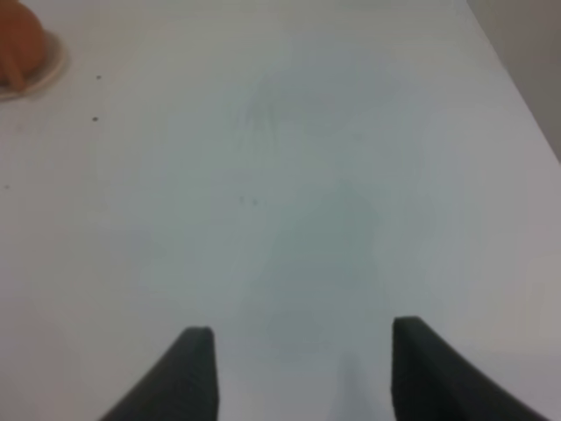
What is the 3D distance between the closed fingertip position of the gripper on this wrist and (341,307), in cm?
28.3

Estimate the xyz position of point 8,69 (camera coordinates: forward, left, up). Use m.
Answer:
(0.512, 0.260, 0.134)

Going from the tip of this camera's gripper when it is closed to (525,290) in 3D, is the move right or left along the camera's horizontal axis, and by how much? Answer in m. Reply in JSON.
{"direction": "right", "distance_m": 0.181}

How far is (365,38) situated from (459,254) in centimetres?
28.4

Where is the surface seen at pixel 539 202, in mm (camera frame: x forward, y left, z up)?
(459, -219, 8)

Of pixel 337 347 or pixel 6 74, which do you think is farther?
pixel 6 74

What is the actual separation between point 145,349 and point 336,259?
15.7 centimetres

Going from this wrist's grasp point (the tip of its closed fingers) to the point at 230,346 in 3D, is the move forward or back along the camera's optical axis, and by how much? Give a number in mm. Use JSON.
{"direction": "forward", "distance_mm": 259}

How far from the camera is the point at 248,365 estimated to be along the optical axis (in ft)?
1.218

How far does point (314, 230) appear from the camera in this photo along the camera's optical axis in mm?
437

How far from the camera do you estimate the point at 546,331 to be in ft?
1.274

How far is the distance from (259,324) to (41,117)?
0.297 metres

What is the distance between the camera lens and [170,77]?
0.546 metres

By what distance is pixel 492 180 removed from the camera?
47.2 centimetres

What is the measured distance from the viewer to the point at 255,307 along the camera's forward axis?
1.300ft

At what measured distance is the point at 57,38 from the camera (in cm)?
57.2

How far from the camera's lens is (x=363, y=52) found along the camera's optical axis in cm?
57.6

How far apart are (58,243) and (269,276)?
0.556 feet

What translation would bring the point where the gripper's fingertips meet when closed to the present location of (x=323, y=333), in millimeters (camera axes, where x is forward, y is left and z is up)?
(265, -27, -58)

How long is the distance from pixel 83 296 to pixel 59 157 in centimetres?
14.6

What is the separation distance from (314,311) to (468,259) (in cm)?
13.2

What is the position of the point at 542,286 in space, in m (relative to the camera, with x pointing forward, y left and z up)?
(0.410, -0.197, -0.057)

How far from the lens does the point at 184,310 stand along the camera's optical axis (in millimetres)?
394

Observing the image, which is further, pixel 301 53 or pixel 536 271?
pixel 301 53
